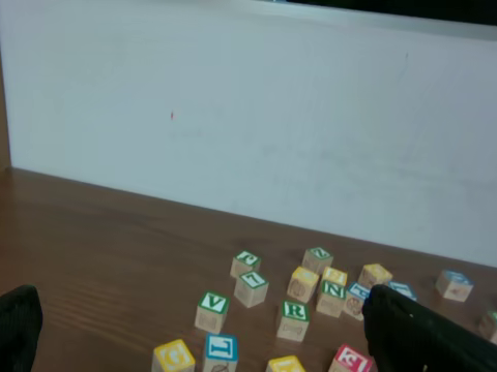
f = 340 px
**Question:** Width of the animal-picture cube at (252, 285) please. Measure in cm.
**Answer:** about 4.2 centimeters

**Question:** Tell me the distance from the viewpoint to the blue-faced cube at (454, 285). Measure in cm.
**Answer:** about 48.1 centimeters

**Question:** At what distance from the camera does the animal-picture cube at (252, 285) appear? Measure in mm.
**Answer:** about 417 millimeters

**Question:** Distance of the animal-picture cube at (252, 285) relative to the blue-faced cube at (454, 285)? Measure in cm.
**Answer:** about 31.0 centimeters

